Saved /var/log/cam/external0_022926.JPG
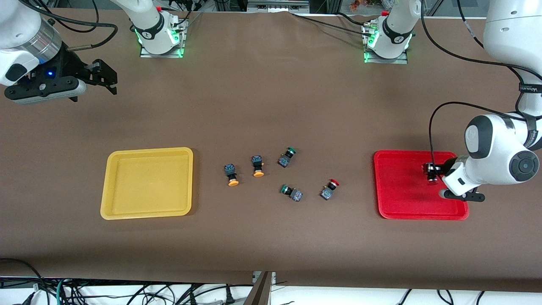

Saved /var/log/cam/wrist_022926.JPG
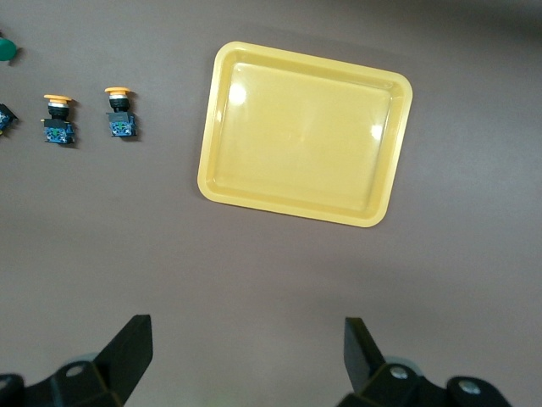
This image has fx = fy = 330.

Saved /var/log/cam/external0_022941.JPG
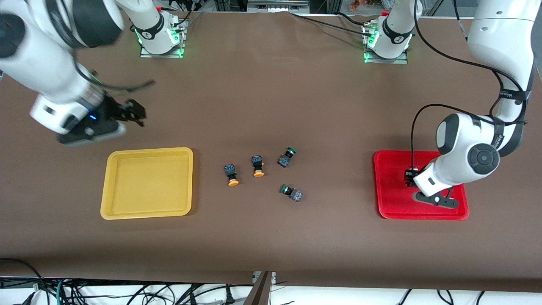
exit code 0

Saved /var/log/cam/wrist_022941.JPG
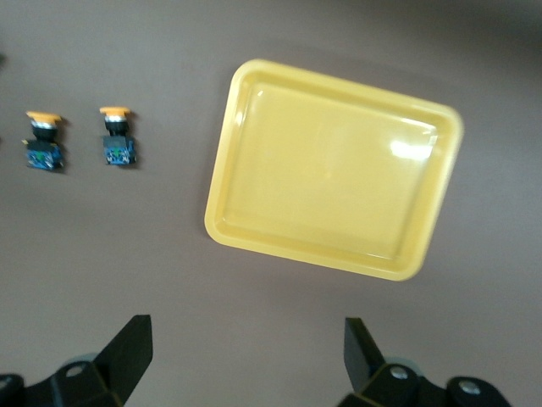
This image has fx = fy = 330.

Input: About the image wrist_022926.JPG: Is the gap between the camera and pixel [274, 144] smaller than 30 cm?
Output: no
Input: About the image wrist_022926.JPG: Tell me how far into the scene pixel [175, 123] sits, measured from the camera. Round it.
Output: 57 cm
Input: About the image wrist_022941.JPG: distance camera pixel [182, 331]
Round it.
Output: 53 cm
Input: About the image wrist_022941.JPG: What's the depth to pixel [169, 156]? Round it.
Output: 49 cm
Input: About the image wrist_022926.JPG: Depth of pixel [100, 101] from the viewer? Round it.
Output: 56 cm
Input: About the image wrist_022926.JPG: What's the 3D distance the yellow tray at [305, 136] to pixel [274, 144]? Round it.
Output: 6 cm
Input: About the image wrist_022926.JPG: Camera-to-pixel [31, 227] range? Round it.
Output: 59 cm
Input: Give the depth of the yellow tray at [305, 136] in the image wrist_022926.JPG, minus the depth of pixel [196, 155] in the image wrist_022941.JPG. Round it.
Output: 9 cm
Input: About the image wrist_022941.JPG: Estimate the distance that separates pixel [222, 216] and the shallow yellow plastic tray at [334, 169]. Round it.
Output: 18 cm
